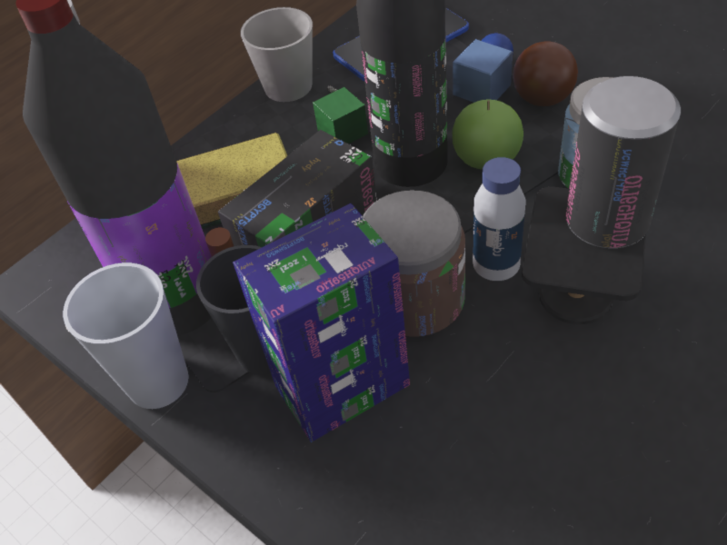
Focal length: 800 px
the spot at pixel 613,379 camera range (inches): 25.4
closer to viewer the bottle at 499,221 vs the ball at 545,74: bottle
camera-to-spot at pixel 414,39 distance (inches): 26.4
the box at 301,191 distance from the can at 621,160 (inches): 11.2
